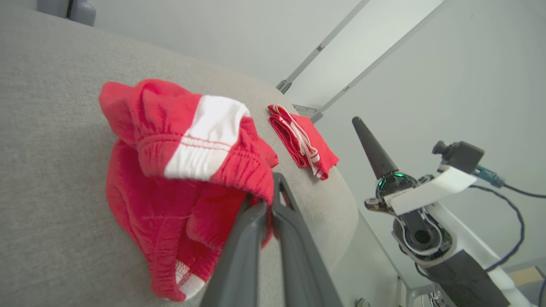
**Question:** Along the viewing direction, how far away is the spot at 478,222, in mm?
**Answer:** The camera is 829 millimetres from the spot at 478,222.

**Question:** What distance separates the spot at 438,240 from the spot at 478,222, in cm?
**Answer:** Close to 92.0 centimetres.

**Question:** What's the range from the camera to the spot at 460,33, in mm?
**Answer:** 894 millimetres or so.

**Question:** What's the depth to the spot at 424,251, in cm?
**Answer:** Approximately 22.9 centimetres.

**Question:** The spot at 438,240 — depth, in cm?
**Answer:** Looks like 22.5 centimetres.

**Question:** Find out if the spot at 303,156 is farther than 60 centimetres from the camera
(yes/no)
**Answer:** No.

